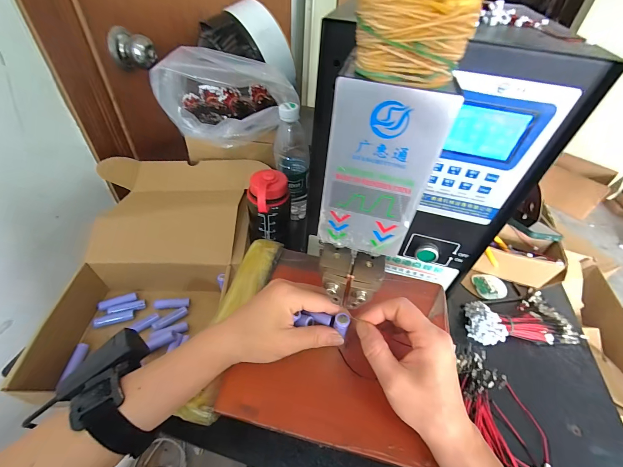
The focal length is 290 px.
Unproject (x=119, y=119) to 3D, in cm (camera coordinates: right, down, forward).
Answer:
(-39.0, -23.2, 58.3)

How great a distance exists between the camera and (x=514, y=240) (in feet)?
1.774

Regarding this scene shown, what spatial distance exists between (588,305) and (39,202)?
1.524 meters

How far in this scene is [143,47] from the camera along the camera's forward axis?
1.753 ft

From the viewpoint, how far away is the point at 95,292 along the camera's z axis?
1.414 ft

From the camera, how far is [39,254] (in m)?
0.514

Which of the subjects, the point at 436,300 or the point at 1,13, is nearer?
the point at 436,300

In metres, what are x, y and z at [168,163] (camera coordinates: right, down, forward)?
(-0.296, -0.145, 0.596)

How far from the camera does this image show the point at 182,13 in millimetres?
720

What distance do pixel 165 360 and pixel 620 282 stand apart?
8.484 ft

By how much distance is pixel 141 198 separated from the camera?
544 mm

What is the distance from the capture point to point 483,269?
550 mm

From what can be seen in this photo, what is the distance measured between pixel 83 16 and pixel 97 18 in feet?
0.170

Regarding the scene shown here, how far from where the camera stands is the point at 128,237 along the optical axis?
52.3 centimetres

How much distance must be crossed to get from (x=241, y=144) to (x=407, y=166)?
0.409m

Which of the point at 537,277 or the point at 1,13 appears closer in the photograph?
the point at 1,13

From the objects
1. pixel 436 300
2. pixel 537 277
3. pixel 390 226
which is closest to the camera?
pixel 390 226

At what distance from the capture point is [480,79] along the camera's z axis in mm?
241

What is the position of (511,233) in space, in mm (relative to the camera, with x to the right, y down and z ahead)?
(372, 0, 536)

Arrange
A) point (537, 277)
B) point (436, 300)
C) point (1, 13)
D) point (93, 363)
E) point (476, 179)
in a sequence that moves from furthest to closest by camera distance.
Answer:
point (537, 277)
point (1, 13)
point (436, 300)
point (476, 179)
point (93, 363)

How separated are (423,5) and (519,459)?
48.1 cm

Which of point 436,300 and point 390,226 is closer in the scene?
point 390,226

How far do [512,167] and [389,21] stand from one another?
221 millimetres
